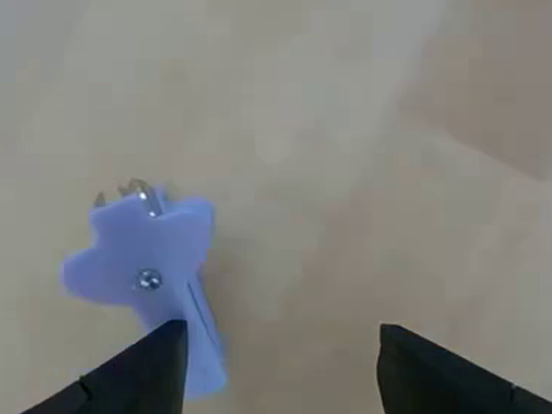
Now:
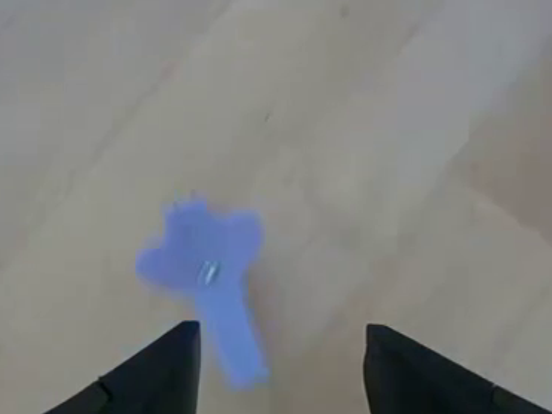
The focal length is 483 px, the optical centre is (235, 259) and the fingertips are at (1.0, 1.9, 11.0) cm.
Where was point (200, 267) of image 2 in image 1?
[138, 275]
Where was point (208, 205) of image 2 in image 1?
[141, 201]
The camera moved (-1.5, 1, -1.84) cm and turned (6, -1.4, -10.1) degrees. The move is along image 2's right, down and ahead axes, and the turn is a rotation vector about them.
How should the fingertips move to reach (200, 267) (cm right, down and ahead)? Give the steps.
In image 1: (138, 275)
Lens distortion: small
With the camera's turn undone = (138, 275) rotated by (-6, 1.4, 10.1) degrees = (144, 309)
Parallax in x = 144 - 200 = -56 px
Pixels from centre = 144 - 235 = -91 px
Depth = (focal length * move right - pixels from centre * move ahead) / parallax = (483 * (-1.5) - (-91) * (-1.84)) / (-56) = (-724.5 - 167.44) / (-56) = -891.94 / (-56) = 15.9 cm
Right of the camera = (x - centre x) * depth / focal length = (200 - 235) * 15.9 / 483 = -1.2 cm
Down from the camera = (y - centre y) * depth / focal length = (267 - 259) * 15.9 / 483 = 0.3 cm
Offset = (right, down, depth) - fingertips = (-1.2, 0.3, 15.9) - (1.0, 1.9, 11.0) = (-2.2, -1.6, 4.9) cm
Between the fingers? no
